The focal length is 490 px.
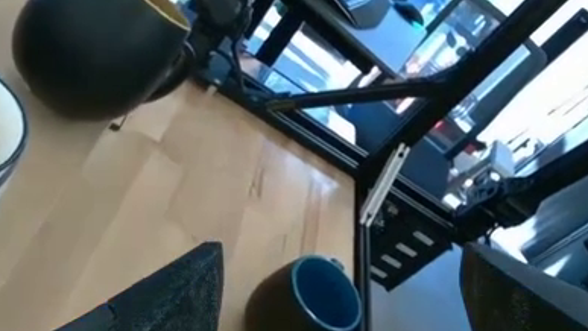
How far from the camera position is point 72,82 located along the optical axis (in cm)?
33.5

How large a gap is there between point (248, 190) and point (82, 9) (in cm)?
41.6

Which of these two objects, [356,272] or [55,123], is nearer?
[55,123]

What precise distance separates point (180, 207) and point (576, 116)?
11.869ft

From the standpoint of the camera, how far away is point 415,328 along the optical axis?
207.2 cm

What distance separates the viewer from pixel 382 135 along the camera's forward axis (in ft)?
3.210

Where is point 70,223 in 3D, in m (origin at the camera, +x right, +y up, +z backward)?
(-0.229, -0.060, -0.502)

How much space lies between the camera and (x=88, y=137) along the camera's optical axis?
0.390 metres

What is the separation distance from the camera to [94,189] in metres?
0.550

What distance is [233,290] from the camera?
1.876 ft

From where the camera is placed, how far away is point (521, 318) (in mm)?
81

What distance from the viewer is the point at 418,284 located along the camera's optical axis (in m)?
2.315

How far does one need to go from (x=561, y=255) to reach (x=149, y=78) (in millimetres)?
3195

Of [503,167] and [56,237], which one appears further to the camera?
[503,167]

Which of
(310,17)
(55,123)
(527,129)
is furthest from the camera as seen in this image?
(527,129)

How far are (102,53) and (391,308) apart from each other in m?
1.946

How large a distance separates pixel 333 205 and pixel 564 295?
2.423ft

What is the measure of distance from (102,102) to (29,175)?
0.231 ft

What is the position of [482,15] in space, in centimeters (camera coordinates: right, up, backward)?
(117.1, 92.9, -305.7)

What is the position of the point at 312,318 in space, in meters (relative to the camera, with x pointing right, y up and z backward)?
(0.017, -0.144, -0.461)

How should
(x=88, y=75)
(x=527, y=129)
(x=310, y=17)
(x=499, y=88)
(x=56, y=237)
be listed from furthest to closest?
(x=527, y=129)
(x=499, y=88)
(x=310, y=17)
(x=56, y=237)
(x=88, y=75)

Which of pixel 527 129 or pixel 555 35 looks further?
pixel 527 129

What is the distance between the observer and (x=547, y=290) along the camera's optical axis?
8.0cm
